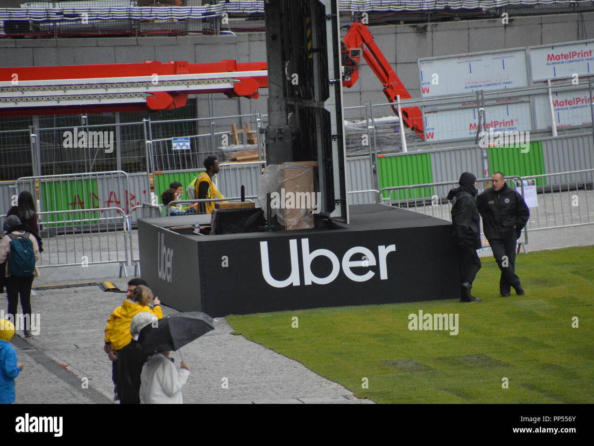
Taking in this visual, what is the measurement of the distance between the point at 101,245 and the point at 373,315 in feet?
31.2

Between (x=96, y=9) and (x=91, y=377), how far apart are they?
69.6 ft

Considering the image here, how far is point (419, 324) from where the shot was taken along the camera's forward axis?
10.6 metres

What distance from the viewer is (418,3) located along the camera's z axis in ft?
99.9

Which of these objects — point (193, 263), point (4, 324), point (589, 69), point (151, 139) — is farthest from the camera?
point (589, 69)

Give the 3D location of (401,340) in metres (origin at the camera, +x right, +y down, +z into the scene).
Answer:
(1.28, 1.43, 9.92)

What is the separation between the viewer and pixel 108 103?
2185cm

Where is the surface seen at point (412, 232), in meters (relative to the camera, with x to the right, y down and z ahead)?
(1.70, 0.14, 11.95)

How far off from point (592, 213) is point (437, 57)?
8.62m

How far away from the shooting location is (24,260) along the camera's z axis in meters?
11.1

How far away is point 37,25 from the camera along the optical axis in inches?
1064

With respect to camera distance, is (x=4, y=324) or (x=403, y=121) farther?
(x=403, y=121)

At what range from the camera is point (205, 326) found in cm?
595

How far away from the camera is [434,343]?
31.9 ft

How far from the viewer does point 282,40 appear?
43.9ft

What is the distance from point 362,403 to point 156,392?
88.6 inches

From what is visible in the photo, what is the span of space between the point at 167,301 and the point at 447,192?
11.0 metres

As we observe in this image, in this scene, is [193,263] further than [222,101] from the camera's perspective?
No

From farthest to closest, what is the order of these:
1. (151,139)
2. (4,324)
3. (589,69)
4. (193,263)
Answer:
1. (589,69)
2. (151,139)
3. (193,263)
4. (4,324)

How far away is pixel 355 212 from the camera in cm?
1436

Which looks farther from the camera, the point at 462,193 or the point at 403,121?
the point at 403,121

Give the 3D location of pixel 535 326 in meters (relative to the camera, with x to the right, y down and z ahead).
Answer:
(3.02, 1.30, 10.29)
